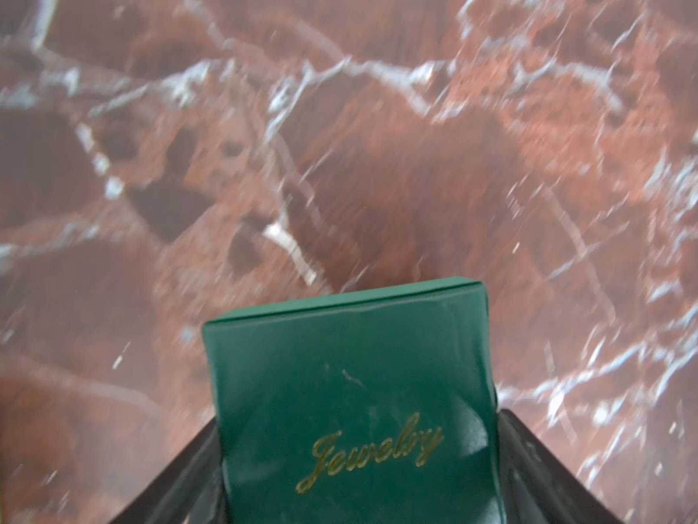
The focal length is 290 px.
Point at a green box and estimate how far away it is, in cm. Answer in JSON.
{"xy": [356, 402], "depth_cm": 8.6}
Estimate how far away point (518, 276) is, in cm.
12.8
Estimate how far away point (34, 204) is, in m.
0.110
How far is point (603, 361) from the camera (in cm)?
13.2
